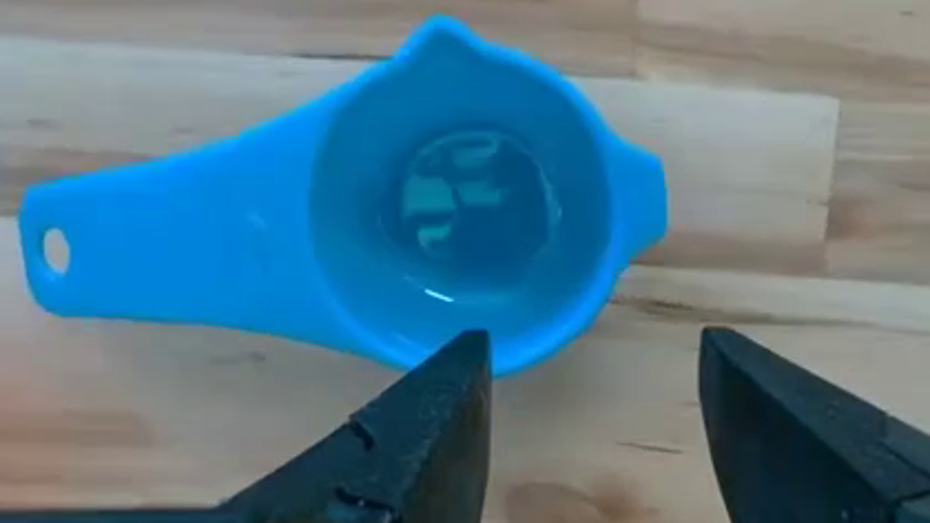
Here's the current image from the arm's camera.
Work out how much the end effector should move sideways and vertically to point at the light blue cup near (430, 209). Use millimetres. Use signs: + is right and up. -35, 3
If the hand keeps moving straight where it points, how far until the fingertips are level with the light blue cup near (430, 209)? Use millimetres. 60
